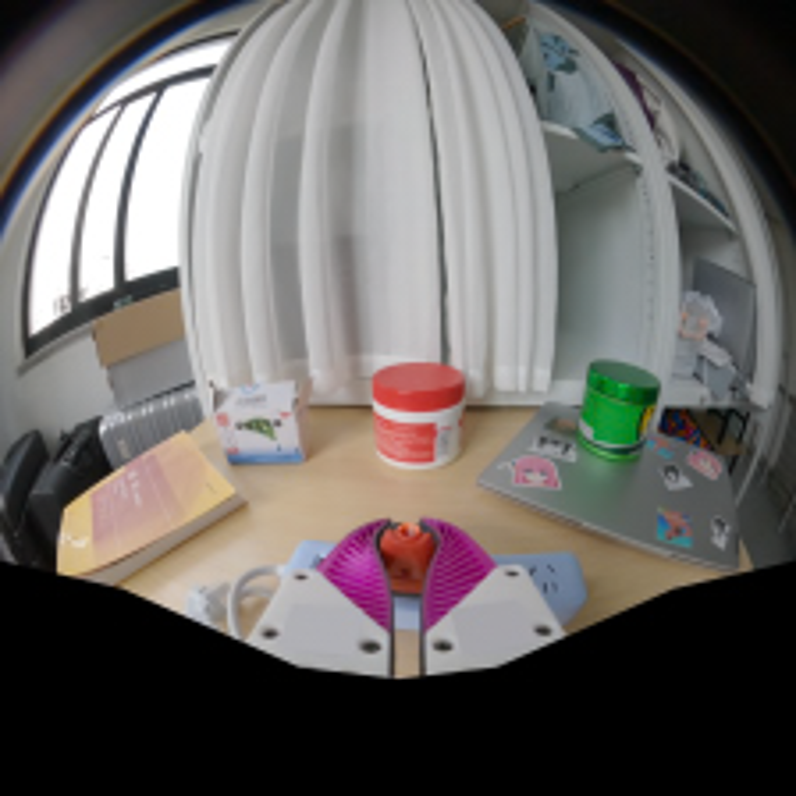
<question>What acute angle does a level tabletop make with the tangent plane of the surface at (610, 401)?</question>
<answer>87 degrees</answer>
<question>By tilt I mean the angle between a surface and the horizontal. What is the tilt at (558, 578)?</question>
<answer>2 degrees</answer>
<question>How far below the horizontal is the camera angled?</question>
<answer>23 degrees</answer>
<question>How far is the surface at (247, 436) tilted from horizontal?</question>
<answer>87 degrees</answer>
